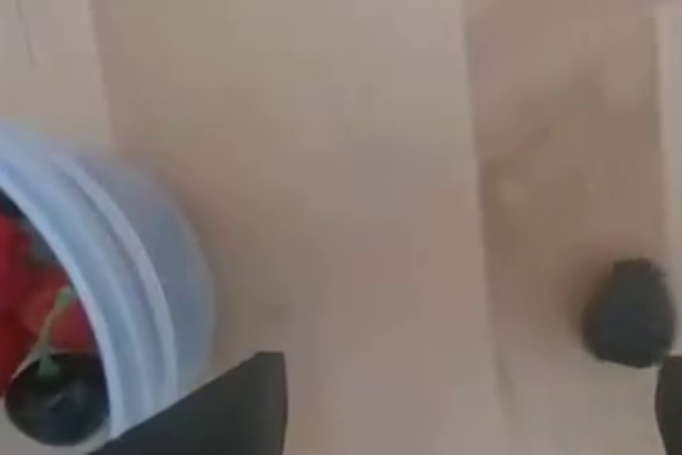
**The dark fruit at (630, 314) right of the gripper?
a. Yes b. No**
a.

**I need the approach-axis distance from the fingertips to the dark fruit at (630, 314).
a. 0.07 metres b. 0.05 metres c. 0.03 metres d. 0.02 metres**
a.

